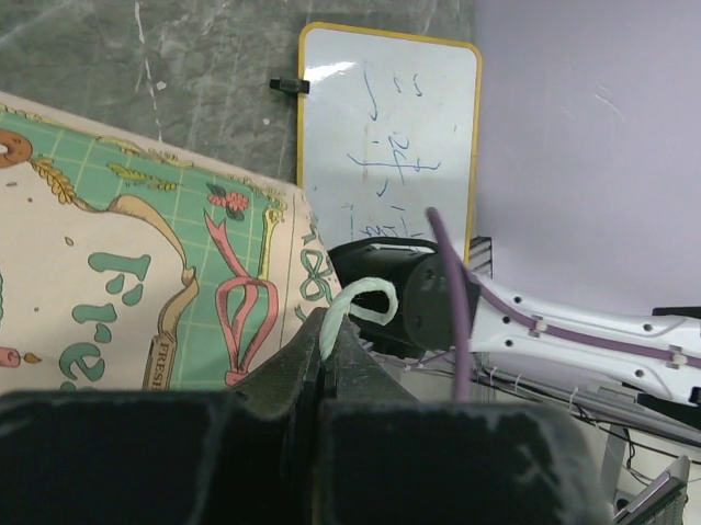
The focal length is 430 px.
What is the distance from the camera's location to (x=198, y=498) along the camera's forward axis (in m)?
0.031

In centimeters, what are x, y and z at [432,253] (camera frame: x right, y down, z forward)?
(4.7, -0.5, 24.5)

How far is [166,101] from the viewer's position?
1.215ft

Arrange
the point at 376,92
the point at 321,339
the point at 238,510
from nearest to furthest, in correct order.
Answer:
the point at 238,510
the point at 321,339
the point at 376,92

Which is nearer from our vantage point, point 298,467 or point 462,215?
point 298,467

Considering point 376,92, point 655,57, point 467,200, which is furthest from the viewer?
point 655,57

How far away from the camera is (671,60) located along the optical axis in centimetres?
62.6

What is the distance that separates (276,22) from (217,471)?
1.617 feet

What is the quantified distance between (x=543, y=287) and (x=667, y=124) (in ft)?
1.120

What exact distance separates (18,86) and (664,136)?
800mm

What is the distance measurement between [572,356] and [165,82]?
398 mm

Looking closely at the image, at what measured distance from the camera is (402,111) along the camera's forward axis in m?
0.475

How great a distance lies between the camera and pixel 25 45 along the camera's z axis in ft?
0.967

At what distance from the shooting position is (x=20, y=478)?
0.097ft

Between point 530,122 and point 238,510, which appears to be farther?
point 530,122

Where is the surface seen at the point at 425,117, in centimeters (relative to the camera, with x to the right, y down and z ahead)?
(8.4, -16.3, 48.4)

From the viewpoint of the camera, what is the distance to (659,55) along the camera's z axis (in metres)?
0.633

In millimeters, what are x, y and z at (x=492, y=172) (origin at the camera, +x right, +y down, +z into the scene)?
(280, -178, 851)

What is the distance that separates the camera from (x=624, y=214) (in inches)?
28.23

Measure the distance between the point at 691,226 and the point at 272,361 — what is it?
79.3 cm

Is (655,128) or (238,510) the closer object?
(238,510)

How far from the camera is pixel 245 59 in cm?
42.2

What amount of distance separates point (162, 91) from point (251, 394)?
1.199ft
